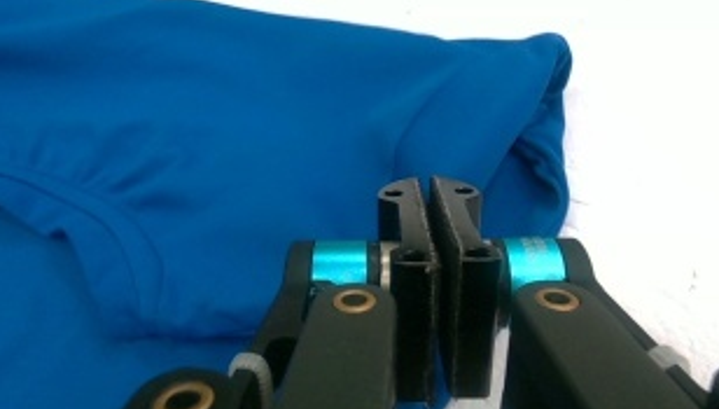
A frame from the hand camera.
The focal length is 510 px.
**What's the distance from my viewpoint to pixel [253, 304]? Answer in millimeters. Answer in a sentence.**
Seen from the camera, pixel [253, 304] lies at a depth of 139 millimeters.

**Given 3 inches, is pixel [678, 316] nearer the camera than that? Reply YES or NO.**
NO.

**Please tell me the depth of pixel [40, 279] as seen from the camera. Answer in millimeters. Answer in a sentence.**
From where the picture was taken, pixel [40, 279] is about 175 millimeters away.

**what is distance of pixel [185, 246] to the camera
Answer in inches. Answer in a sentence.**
The depth of pixel [185, 246] is 6.5 inches.

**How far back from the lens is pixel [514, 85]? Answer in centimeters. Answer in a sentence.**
From the viewpoint of this photo, pixel [514, 85] is 16.8 centimeters away.

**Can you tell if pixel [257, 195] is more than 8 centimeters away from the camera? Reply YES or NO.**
YES.

